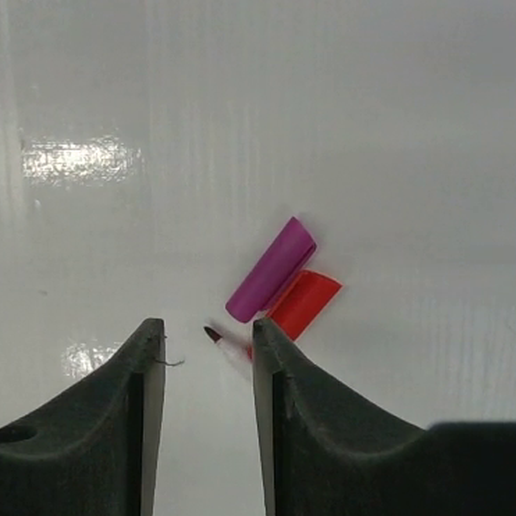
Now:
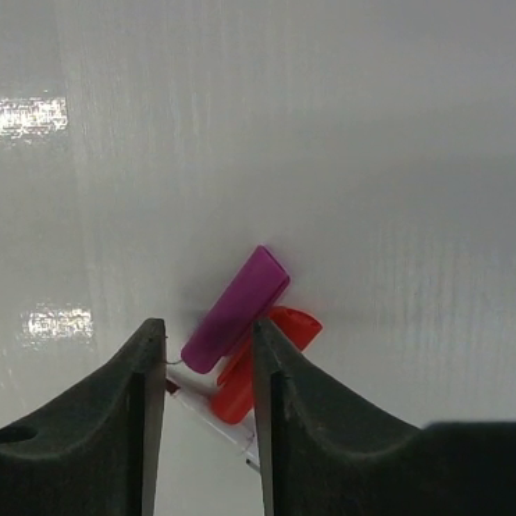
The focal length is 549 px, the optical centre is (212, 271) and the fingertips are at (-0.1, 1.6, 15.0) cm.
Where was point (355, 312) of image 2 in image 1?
[370, 274]
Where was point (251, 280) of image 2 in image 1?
[284, 245]
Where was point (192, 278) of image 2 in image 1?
[238, 244]
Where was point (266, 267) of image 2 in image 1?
[297, 235]
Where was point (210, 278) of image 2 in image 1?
[253, 244]
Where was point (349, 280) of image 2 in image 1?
[365, 248]
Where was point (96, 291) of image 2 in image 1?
[160, 256]
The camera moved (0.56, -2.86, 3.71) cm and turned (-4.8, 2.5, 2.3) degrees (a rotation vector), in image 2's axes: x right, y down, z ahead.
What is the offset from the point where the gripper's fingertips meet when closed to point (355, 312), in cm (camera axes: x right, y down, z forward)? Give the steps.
Same point in image 1: (370, 274)
Lens distortion: small
Without the rotation = (370, 274) rotated by (4.8, -2.5, -2.3) degrees = (344, 222)
Parallax in y = 222 - 312 = -90 px
Pixels from centre = 222 - 271 = -49 px
Depth = (focal length * move down - pixels from centre * move ahead) / parallax = (549 * (-2.86) - (-49) * 3.71) / (-90) = (-1570.14 - (-181.79)) / (-90) = -1388.35 / (-90) = 15.4 cm
Right of the camera = (x - centre x) * depth / focal length = (355 - 212) * 15.4 / 549 = 4.0 cm
Down from the camera = (y - centre y) * depth / focal length = (312 - 271) * 15.4 / 549 = 1.2 cm
Offset = (right, down, depth) - fingertips = (4.0, 1.2, 15.4) - (-0.1, 1.6, 15.0) = (4.1, -0.4, 0.4) cm
Would the fingertips close on that exact spot? maybe
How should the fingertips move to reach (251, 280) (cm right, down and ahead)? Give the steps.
Same point in image 1: (284, 245)
Lens distortion: small
Without the rotation = (284, 245) rotated by (4.8, -2.5, -2.3) degrees = (258, 196)
Parallax in y = 196 - 280 = -84 px
Pixels from centre = 196 - 271 = -75 px
Depth = (focal length * move down - pixels from centre * move ahead) / parallax = (549 * (-2.86) - (-75) * 3.71) / (-84) = (-1570.14 - (-278.25)) / (-84) = -1291.89 / (-84) = 15.4 cm
Right of the camera = (x - centre x) * depth / focal length = (251 - 212) * 15.4 / 549 = 1.1 cm
Down from the camera = (y - centre y) * depth / focal length = (280 - 271) * 15.4 / 549 = 0.3 cm
Offset = (right, down, depth) - fingertips = (1.1, 0.3, 15.4) - (-0.1, 1.6, 15.0) = (1.2, -1.3, 0.4) cm
Would the fingertips close on that exact spot? maybe
